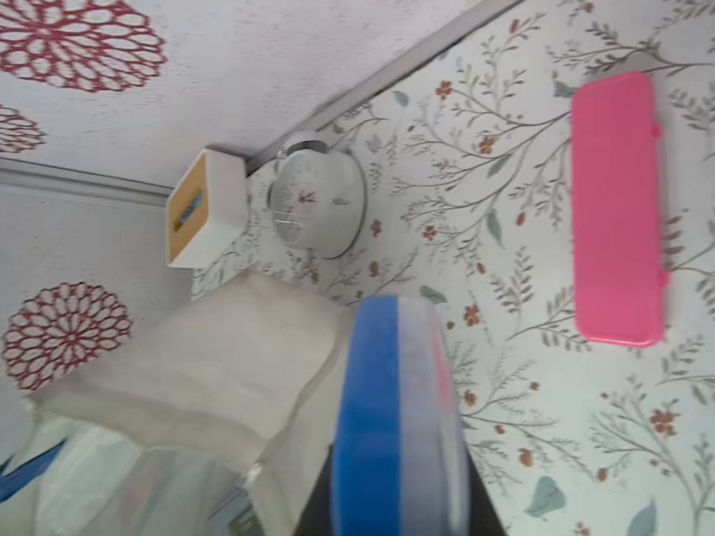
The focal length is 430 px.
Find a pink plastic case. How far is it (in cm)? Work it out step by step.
Position in the image: (615, 127)
Edge pixels: (615, 76), (622, 345)
Apparent size = sqrt((622 - 615)^2 + (345 - 76)^2) = 269 px
Physical size ≈ 16.1 cm
Distance from the camera = focal length * physical size / apparent size = 430 * 16.1 / 269 = 25.7 cm
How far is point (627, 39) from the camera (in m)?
0.295
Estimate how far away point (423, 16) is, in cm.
44.3
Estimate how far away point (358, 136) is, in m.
0.491
